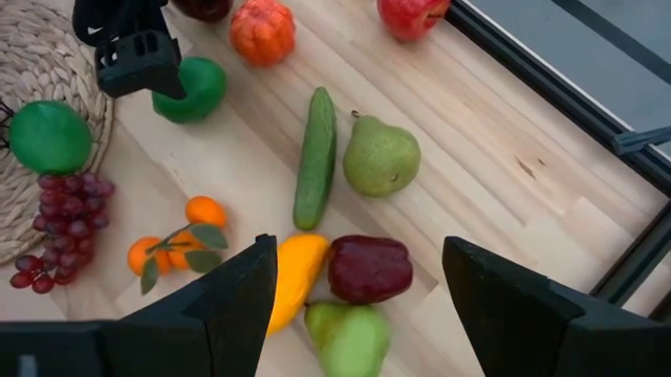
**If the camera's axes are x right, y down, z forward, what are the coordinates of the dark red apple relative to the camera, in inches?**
[1.4, 2.8, 12.5]

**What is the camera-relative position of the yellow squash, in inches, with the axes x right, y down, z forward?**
[-1.4, 3.2, 13.0]

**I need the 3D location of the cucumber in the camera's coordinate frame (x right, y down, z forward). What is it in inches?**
[-0.8, -1.4, 14.5]

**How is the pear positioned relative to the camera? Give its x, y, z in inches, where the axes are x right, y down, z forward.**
[1.8, -1.3, 12.8]

